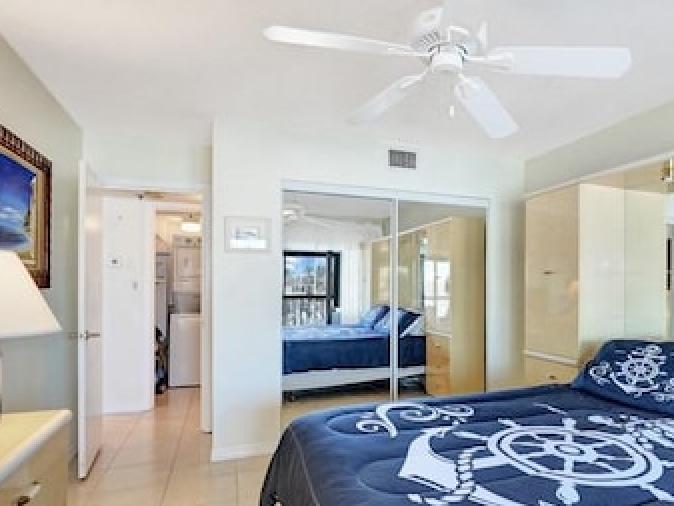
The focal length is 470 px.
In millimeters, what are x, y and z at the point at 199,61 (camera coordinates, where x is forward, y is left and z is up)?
(2863, 670, 986)

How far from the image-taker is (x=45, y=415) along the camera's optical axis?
2.07 m

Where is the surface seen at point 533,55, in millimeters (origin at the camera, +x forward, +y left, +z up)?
(1705, -727, 714)

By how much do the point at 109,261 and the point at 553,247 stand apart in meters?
4.25

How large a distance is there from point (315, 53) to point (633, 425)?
234cm

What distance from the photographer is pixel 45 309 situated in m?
2.06

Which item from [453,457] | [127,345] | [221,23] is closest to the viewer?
[453,457]

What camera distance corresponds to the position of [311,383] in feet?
13.7

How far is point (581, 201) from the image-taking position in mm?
3047

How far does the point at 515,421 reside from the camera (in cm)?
190

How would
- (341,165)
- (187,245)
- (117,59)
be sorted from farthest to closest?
(187,245) → (341,165) → (117,59)

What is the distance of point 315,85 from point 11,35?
1411 millimetres

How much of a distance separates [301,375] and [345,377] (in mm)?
403

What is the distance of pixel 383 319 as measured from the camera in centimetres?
430

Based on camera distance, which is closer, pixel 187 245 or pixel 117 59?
pixel 117 59

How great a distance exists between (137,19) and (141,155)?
1926 mm

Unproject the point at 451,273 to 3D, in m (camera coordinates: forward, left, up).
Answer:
(4.36, -1.11, -0.20)

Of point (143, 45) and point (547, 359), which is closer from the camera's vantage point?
point (143, 45)

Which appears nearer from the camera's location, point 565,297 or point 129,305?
point 565,297

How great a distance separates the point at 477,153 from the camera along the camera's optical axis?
413 centimetres

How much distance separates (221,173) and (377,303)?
168 centimetres

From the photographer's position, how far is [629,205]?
298cm

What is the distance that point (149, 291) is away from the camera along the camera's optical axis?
17.9 ft
